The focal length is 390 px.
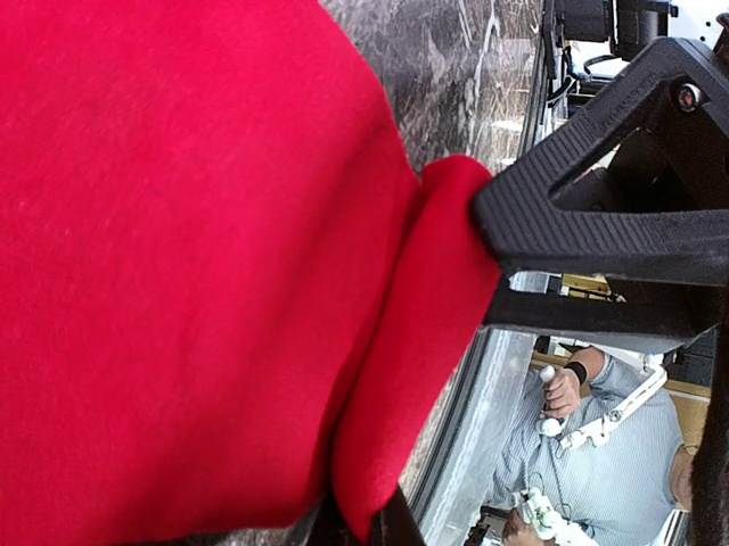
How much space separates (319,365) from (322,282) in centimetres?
1.5

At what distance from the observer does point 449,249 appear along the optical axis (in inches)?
3.06

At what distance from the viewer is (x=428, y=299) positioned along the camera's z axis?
77mm

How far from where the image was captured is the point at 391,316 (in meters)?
0.077

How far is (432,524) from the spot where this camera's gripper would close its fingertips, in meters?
0.169

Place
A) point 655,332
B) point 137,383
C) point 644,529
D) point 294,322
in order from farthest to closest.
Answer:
point 644,529
point 655,332
point 294,322
point 137,383

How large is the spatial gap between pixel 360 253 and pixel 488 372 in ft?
0.652

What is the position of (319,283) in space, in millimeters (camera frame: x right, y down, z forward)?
(-6, 1, 64)

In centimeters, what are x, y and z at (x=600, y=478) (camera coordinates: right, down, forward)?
(60.7, 50.4, 74.6)

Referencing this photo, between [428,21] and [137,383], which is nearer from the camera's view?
[137,383]

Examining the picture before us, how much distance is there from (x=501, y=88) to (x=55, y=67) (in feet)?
0.640

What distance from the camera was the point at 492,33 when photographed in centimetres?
14.9

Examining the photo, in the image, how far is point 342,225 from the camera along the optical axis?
0.066m

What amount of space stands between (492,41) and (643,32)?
0.315 meters

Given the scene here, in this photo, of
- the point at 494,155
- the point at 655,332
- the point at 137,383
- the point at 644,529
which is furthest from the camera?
the point at 644,529

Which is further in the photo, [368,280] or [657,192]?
[657,192]

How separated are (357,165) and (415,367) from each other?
0.131ft

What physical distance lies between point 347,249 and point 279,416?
3.1 centimetres

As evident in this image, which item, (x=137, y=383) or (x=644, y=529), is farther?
(x=644, y=529)

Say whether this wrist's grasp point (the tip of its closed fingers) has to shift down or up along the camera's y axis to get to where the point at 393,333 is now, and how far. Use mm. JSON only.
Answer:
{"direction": "up", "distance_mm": 40}

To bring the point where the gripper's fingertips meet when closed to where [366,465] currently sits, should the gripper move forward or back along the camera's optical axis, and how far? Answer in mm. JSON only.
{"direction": "back", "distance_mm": 21}

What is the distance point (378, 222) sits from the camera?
7.3 centimetres

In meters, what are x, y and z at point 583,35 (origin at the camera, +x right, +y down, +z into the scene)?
(0.261, -0.273, 0.336)

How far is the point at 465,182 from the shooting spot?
0.081 meters

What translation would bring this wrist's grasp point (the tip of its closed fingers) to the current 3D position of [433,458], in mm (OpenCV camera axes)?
(38, 42, 92)

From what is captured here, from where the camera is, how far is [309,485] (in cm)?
7.0

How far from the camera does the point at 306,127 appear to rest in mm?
54
